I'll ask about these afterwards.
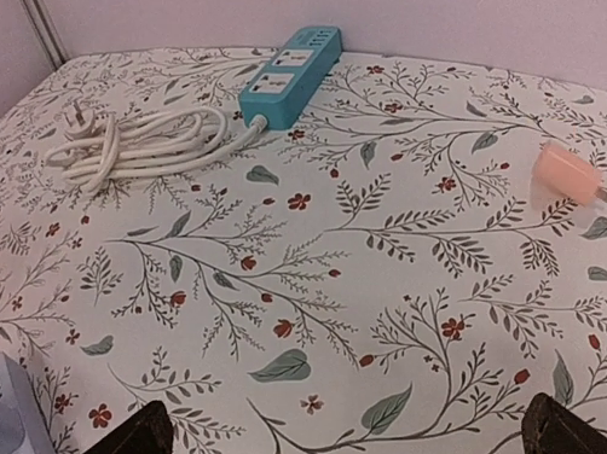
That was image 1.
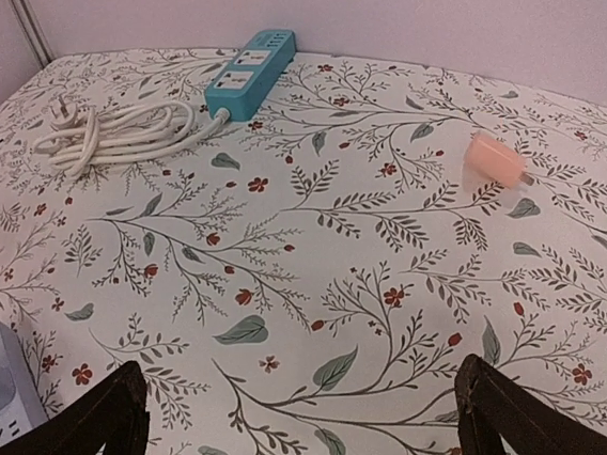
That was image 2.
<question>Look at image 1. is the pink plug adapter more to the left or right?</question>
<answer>right</answer>
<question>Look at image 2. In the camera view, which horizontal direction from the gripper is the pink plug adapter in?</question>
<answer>right</answer>
